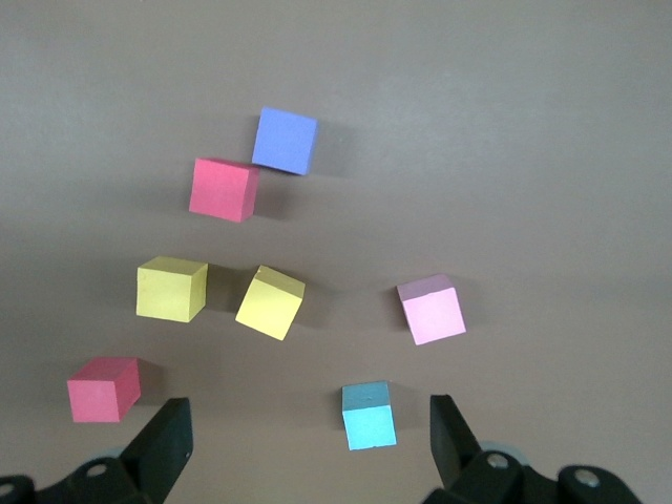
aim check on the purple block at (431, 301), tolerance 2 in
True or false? False.
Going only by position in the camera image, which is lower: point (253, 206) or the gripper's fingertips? The gripper's fingertips.
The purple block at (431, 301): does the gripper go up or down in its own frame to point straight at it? Down.
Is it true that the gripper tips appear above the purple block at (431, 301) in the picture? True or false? False.
